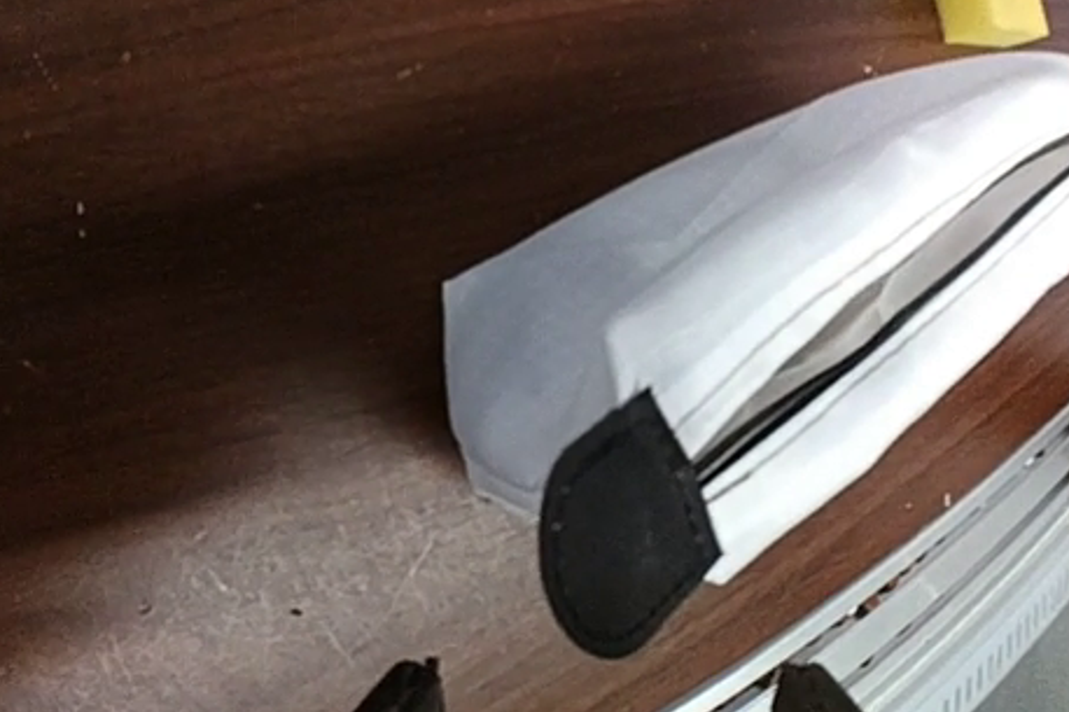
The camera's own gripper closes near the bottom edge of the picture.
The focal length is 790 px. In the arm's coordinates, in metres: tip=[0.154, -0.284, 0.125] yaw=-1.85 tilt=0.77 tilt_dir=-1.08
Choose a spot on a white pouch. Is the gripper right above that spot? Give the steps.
White pouch: at (682, 365)
Going straight down, the gripper lands at: (352, 532)
Offset right in the image ≈ 0.025 m
Offset up in the image ≈ 0.045 m
Image right, in the arm's axes = (cos(yaw), sin(yaw)) = (cos(-1.85), sin(-1.85)) = (-0.276, -0.961)
Image up, in the arm's axes = (-sin(yaw), cos(yaw)) = (0.961, -0.276)
Move = offset right × image right + offset up × image up = 0.025 × (-0.276, -0.961) + 0.045 × (0.961, -0.276) = (0.036, -0.036) m
Target = tip + move = (0.154, -0.284) + (0.036, -0.036) = (0.190, -0.320) m
Length of the move = √(0.036² + (-0.036)²) = 0.051 m
Lined up (within 0.02 m)? 0.051 ≥ 0.02, so no
